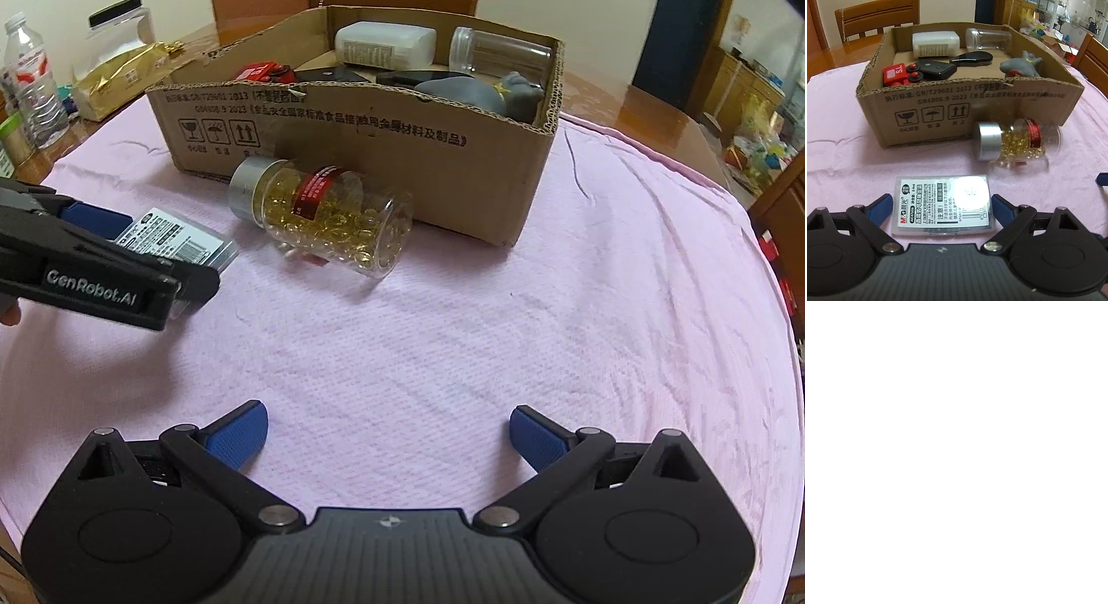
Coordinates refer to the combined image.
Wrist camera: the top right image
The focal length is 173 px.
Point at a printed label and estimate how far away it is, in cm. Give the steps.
Position in the image: (943, 205)
Edge pixels: (898, 204), (989, 200)
Apparent span = sqrt((989 - 898)^2 + (204 - 200)^2) = 91 px
Actual span ≈ 7.7 cm
Depth = focal length * actual span / apparent span = 173 * 7.7 / 91 = 14.6 cm
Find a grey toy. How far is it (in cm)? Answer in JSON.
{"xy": [1020, 66], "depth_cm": 19.2}
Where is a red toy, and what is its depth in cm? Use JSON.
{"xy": [895, 74], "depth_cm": 19.2}
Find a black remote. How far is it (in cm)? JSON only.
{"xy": [937, 68], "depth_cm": 22.4}
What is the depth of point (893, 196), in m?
0.15
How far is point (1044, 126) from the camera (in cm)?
15.2
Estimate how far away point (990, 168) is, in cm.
17.3
